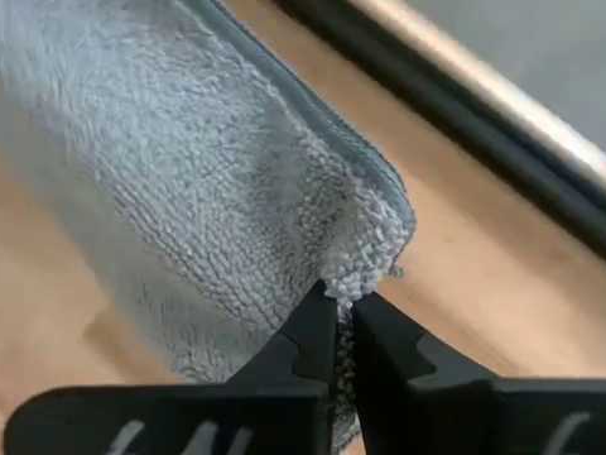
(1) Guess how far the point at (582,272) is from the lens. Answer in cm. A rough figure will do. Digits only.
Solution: 19
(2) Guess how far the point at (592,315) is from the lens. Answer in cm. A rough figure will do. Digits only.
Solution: 19
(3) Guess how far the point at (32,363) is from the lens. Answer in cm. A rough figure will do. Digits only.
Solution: 19
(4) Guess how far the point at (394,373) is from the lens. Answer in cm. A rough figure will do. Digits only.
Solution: 6
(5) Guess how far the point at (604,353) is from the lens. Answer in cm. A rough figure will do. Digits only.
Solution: 19
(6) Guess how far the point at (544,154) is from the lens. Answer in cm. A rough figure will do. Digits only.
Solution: 19
